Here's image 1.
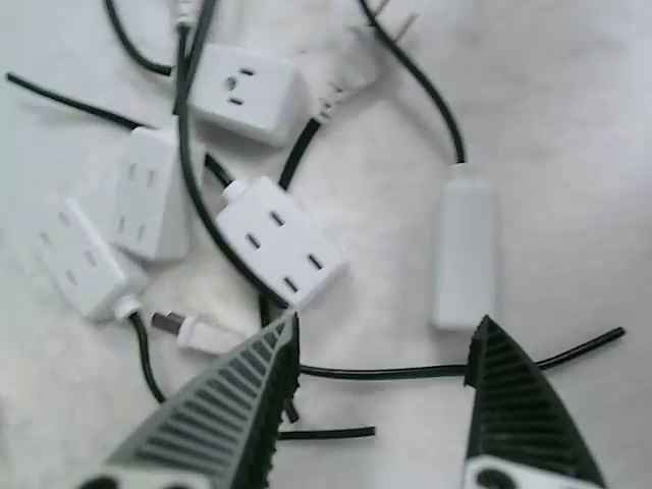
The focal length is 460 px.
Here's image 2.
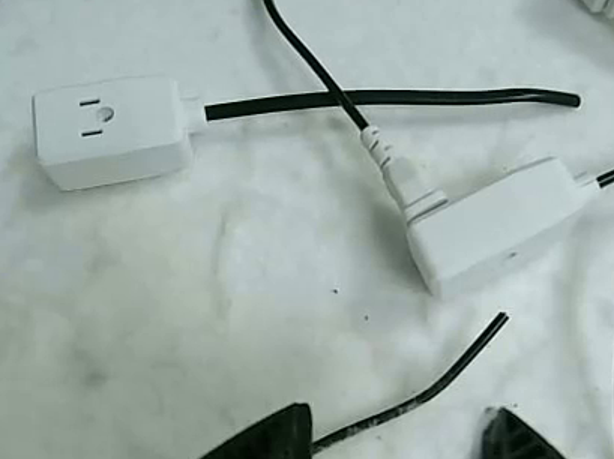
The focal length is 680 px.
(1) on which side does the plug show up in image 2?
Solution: left
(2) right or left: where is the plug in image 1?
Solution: left
